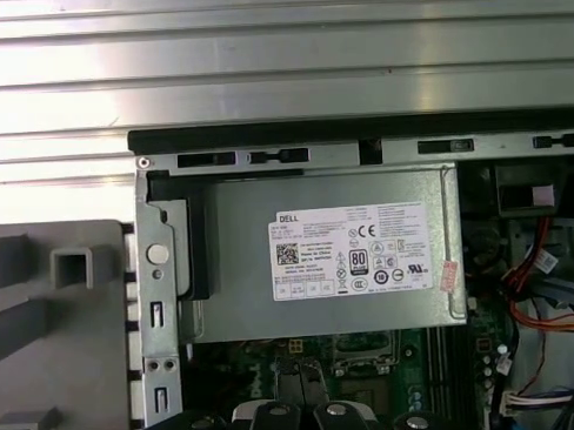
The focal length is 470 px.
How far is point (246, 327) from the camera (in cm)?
22.1
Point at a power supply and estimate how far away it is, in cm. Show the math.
Position in the image: (329, 263)
Opposite edges: (209, 259), (460, 243)
Span in pixels = sqrt((460 - 209)^2 + (259 - 243)^2) = 252 px
Physical span: about 12.1 cm
Depth = focal length * physical span / span in pixels = 470 * 12.1 / 252 = 22.6 cm
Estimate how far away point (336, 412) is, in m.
0.113
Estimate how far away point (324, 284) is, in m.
0.222
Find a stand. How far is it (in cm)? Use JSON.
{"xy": [1, 328], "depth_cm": 30.5}
